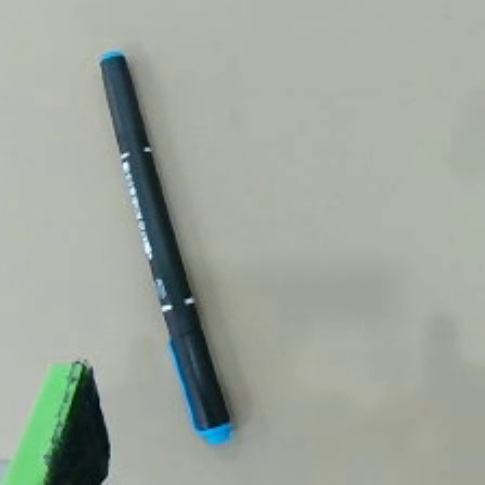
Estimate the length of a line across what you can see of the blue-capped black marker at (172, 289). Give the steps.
Real span ≈ 13.0 cm
Opposite edges: (105, 55), (217, 442)
Apparent span = √((217 − 105)² + (442 − 55)²) = 403 px
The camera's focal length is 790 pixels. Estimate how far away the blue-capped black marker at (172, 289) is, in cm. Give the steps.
Depth = focal length × real span ÷ apparent span = 790 × 13.0 ÷ 403 = 25.5 cm
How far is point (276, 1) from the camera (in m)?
0.255
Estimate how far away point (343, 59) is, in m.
0.249
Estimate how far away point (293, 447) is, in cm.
23.9
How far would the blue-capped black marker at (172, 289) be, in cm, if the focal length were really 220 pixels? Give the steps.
Depth = focal length × real span ÷ apparent span = 220 × 13.0 ÷ 403 = 7.1 cm
